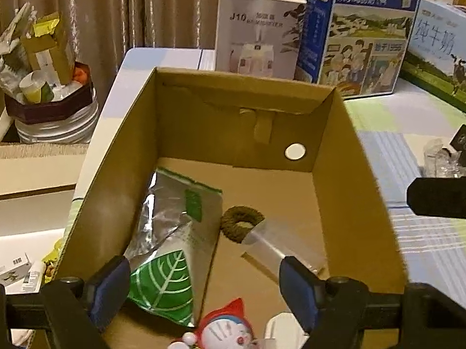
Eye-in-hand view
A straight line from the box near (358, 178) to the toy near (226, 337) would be 0.177 m long.
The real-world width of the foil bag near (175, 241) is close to 0.082 m.
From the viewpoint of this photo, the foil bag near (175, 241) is 0.325 m away.
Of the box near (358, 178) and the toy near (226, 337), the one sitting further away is the box.
